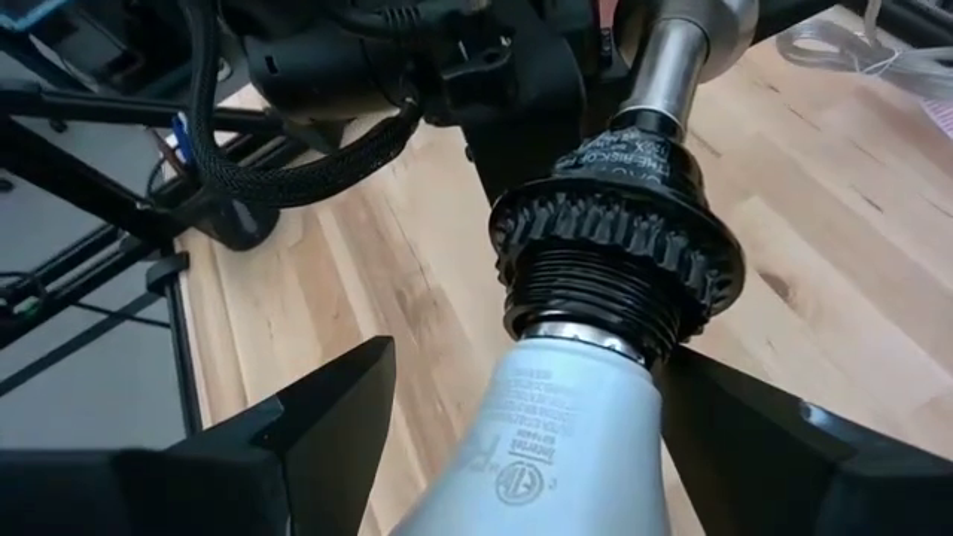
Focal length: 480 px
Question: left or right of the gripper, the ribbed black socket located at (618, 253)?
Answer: Right, I think.

